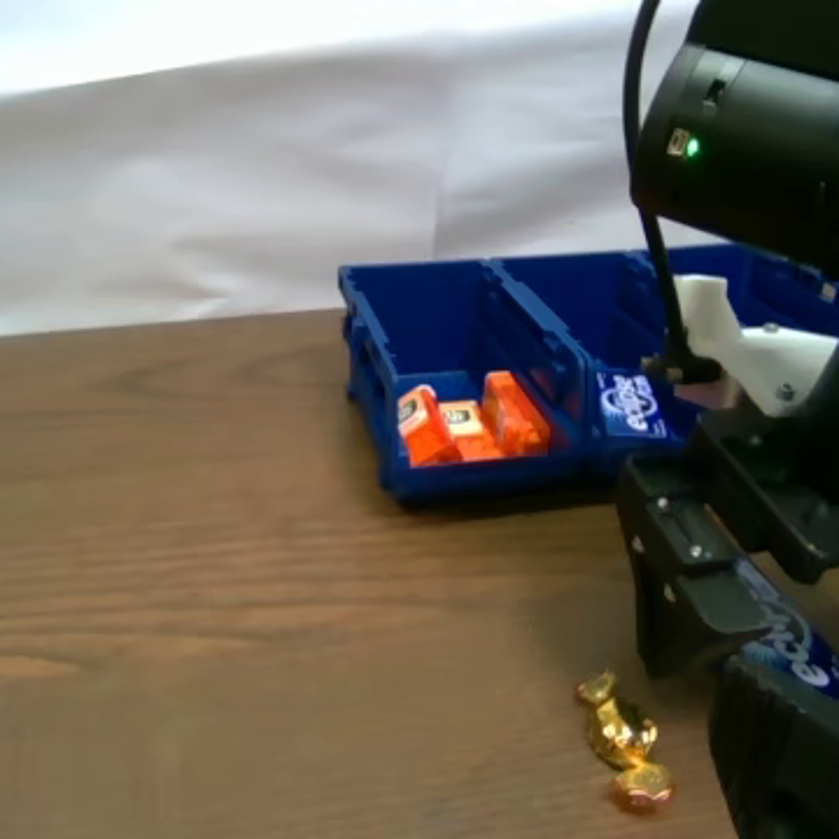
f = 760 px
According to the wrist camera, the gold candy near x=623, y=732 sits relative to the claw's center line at 0.149 metres down.
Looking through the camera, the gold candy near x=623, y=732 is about 0.273 metres away.
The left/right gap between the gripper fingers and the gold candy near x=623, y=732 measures 0.098 metres to the right.
